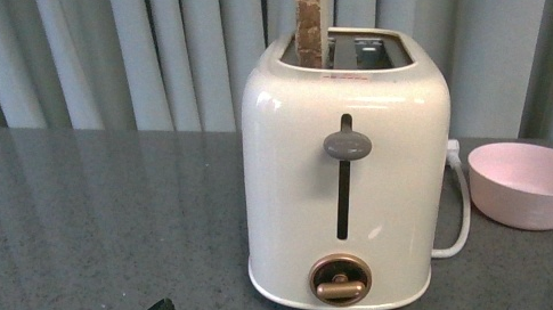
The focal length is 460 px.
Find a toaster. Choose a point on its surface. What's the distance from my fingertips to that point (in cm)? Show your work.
Where the fingertips would meet: at (360, 305), depth ≈ 10.2 cm
Toaster: at (344, 140), depth ≈ 22.6 cm
Ahead = object depth - fingertip depth = 22.6 - 10.2 = 12.4 cm
Right of the fingertips ≈ 0.3 cm
Down from the fingertips ≈ -5.5 cm
Total distance = √(ahead² + right² + down²) = √(12.4² + 0.3² + (-5.5)²) = 13.6 cm
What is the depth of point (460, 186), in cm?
48.7
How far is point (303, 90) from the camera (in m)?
0.243
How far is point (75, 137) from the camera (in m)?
0.620
